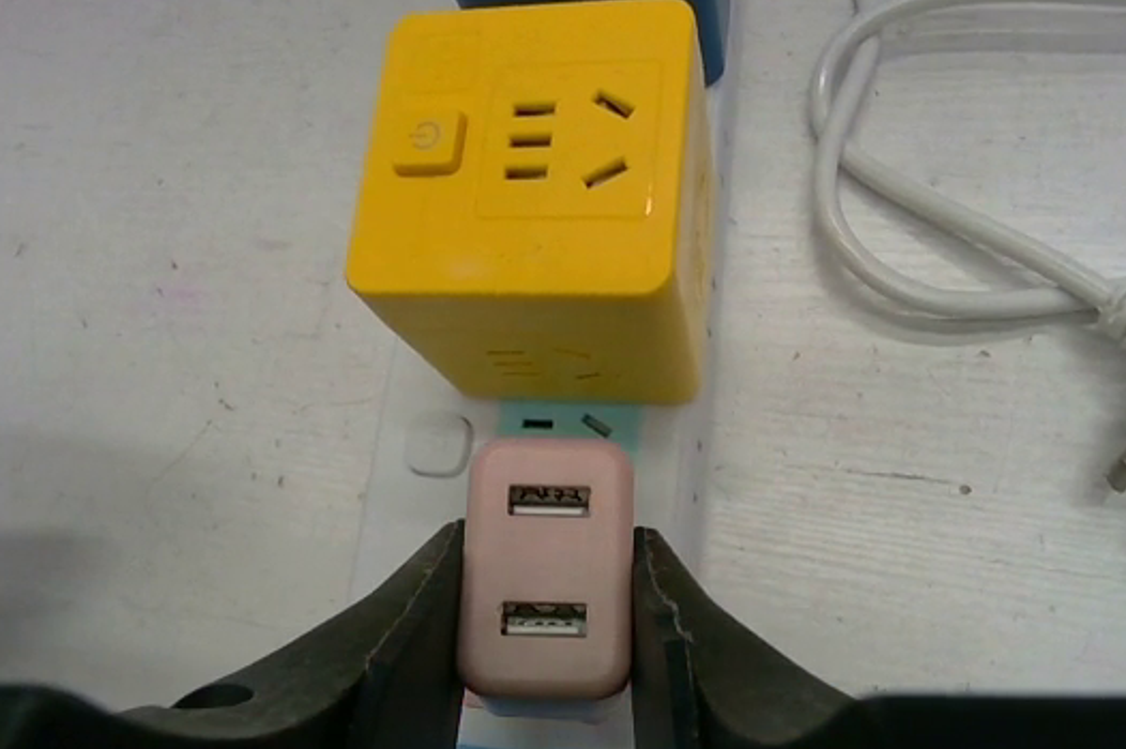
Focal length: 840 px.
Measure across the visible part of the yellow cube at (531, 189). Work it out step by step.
Real span ≈ 7.8 cm
Opposite edges: (524, 397), (538, 7)
Span in pixels = √((538 − 524)² + (397 − 7)²) = 390 px
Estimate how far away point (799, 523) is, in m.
0.206
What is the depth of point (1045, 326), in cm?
20.4
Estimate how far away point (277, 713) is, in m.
0.069
